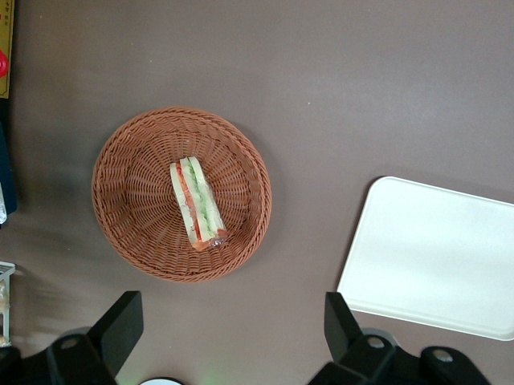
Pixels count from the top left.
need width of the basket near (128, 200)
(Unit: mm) 292mm.
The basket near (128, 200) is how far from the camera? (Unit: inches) 21.8in.
